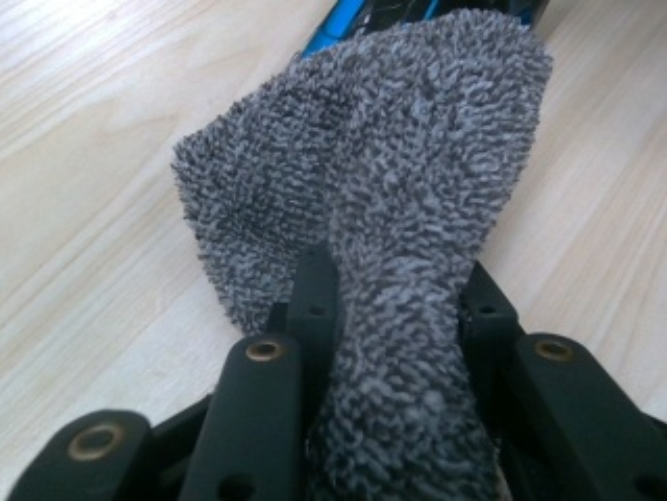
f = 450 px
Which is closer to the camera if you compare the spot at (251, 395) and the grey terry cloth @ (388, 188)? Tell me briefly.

Going with the spot at (251, 395).

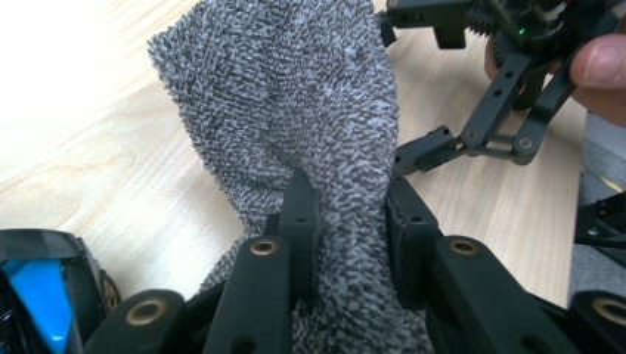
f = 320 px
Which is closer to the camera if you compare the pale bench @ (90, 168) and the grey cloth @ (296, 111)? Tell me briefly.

Going with the grey cloth.

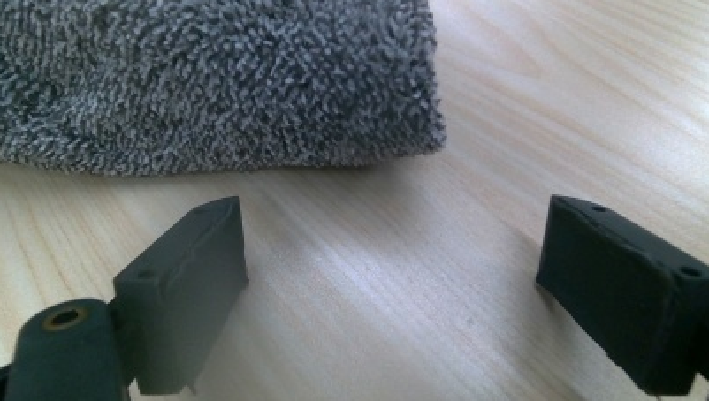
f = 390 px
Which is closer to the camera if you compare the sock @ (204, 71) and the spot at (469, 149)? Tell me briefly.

Going with the sock @ (204, 71).

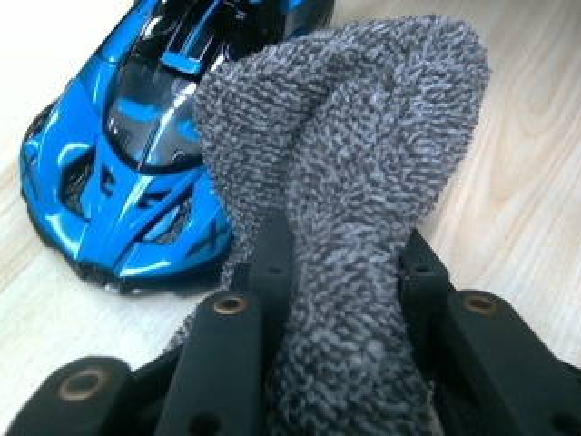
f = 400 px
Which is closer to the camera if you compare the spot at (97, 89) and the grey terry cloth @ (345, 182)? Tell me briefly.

Going with the grey terry cloth @ (345, 182).

